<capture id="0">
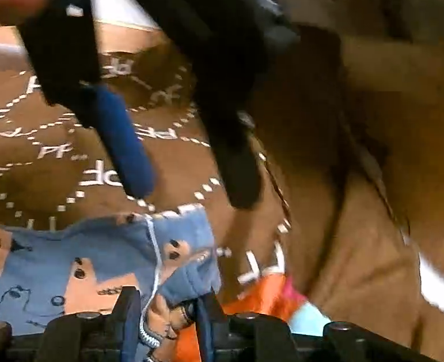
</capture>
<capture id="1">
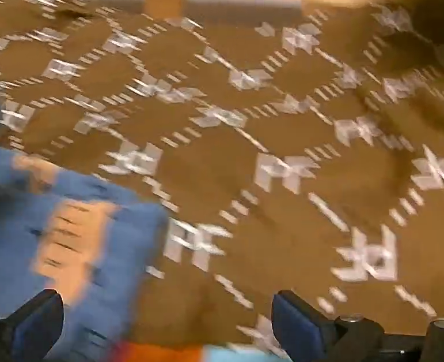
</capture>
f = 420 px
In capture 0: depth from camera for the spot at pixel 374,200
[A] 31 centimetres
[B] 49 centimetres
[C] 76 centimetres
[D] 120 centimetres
[A]
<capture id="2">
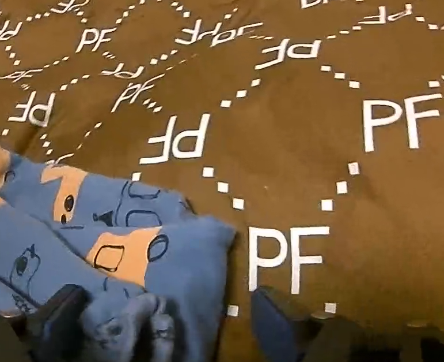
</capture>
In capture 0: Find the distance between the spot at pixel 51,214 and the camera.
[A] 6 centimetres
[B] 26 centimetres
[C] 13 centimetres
[B]
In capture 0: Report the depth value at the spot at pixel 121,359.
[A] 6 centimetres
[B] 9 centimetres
[B]
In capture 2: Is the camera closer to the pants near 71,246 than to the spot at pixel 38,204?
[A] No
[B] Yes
[B]
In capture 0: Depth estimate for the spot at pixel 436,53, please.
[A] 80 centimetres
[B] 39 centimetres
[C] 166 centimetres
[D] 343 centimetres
[B]
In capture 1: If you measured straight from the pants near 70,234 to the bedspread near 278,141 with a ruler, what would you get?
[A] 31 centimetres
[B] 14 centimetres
[B]
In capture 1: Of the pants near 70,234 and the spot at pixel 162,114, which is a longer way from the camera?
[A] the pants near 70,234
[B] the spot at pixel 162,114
[B]
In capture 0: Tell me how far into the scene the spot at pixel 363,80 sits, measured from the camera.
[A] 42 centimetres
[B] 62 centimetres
[A]
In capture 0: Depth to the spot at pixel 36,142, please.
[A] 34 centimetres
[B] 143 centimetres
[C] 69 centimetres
[A]
